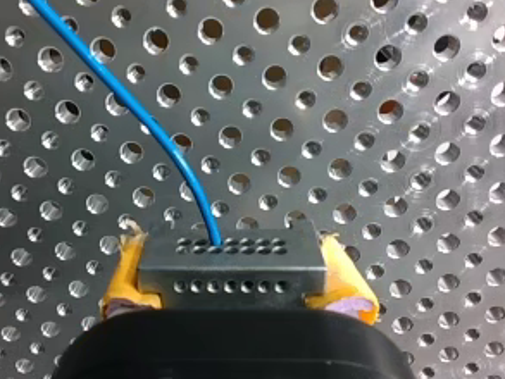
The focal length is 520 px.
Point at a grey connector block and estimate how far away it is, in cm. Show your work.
Location: (254, 273)
Endpoints: (140, 265), (324, 265)
Size in the image = 324 - 140 = 184 px
Physical size ~ 4.2 cm
Distance from the camera = focal length * physical size / size in the image = 520 * 4.2 / 184 = 11.9 cm
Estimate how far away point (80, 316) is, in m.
0.24
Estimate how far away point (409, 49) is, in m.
0.18
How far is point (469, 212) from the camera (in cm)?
20.9
